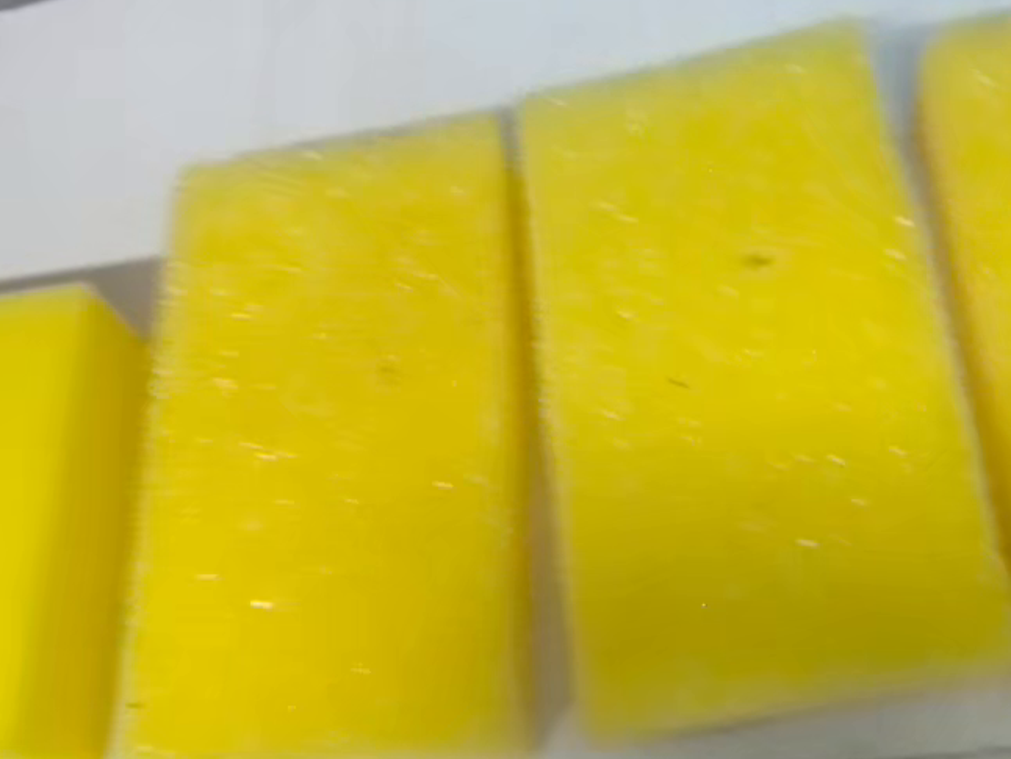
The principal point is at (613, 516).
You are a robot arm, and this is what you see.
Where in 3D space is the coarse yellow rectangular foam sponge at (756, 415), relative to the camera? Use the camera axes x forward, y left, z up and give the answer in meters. [0.172, -0.027, 0.014]
